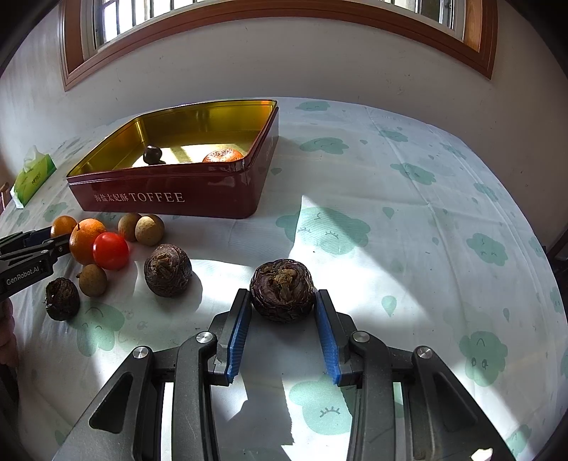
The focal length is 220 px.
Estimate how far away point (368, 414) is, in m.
0.040
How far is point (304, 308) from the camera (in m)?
0.108
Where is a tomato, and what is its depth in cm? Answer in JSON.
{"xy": [109, 247], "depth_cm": 12.3}
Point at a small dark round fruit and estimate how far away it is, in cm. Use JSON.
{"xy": [283, 290], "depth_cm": 10.6}
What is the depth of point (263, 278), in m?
0.112
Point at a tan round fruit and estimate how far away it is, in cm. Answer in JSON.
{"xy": [148, 232], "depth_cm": 14.1}
